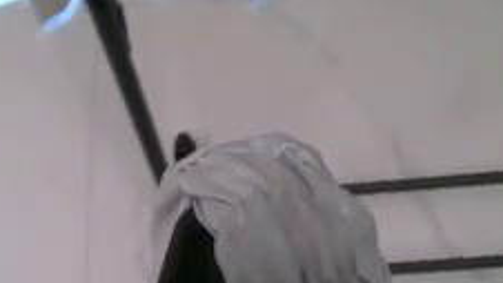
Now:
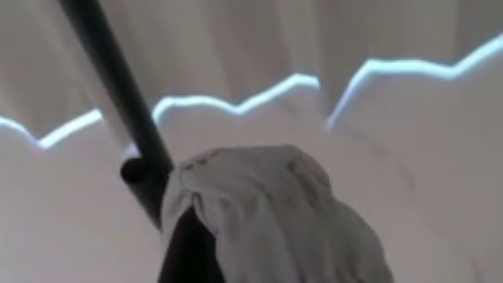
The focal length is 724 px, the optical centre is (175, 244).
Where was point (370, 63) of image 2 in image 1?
out of view
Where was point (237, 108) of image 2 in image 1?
out of view
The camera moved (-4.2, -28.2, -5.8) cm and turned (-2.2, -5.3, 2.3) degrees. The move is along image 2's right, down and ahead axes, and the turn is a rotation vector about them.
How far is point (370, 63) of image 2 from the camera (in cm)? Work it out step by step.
Same point in image 1: out of view, so can't triangulate
Depth ≈ 140.1 cm
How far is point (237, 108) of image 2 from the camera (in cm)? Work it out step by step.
Same point in image 1: out of view, so can't triangulate
Depth ≈ 146.7 cm
